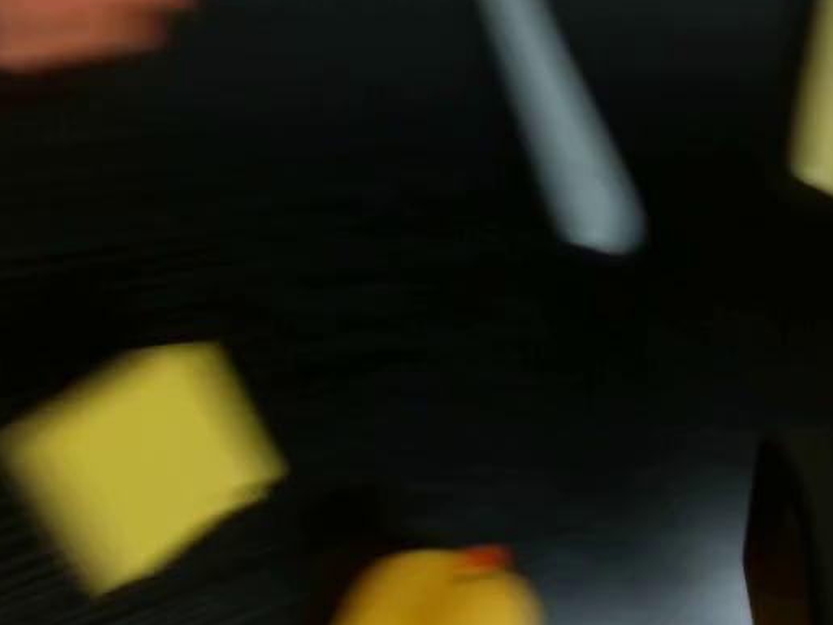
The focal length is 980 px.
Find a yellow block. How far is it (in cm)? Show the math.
Location: (130, 465)
Endpoints: (94, 379), (193, 539)
Apparent size = √((193 − 94)² + (539 − 379)²) = 188 px
Real size ≈ 4.3 cm
Depth = focal length × real size ÷ apparent size = 980 × 4.3 ÷ 188 = 22.4 cm
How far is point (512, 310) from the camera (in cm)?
31.6
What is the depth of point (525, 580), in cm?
30.5
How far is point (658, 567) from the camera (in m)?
0.332
